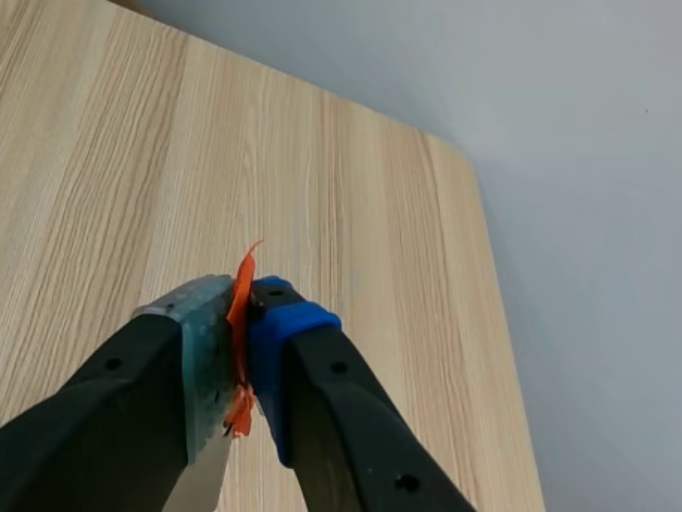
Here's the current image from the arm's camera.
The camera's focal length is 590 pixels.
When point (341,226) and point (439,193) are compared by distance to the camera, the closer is point (341,226).
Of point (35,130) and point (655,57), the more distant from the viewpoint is point (655,57).
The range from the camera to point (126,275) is 45.9 cm.
